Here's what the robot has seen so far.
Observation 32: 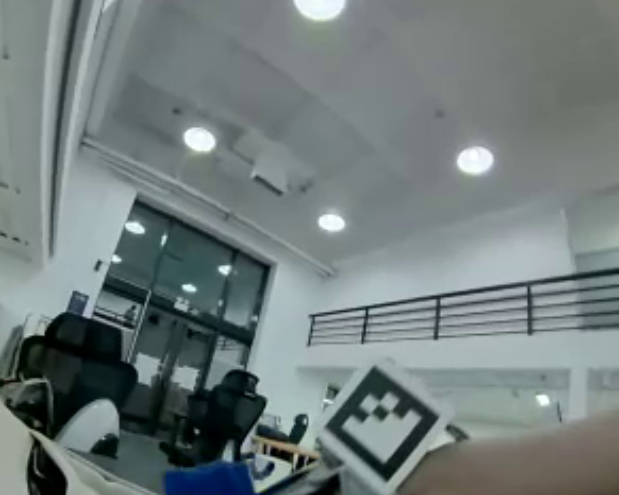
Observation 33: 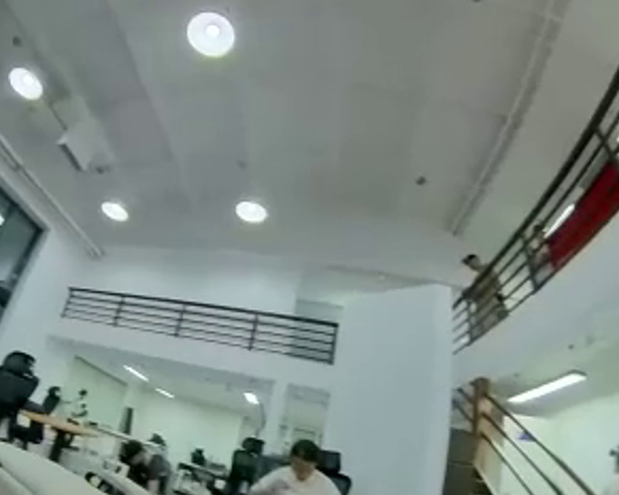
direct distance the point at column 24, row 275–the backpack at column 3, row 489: 6.97 m
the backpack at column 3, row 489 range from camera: 0.09 m
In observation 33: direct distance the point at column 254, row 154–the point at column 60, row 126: 3.41 m
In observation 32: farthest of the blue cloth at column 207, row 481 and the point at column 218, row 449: the point at column 218, row 449
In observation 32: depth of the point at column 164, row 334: 5.36 m
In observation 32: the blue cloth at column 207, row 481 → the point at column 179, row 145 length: 6.83 m
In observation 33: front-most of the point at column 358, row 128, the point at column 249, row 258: the point at column 358, row 128
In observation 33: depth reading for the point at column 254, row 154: 5.87 m
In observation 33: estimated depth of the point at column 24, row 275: 4.67 m
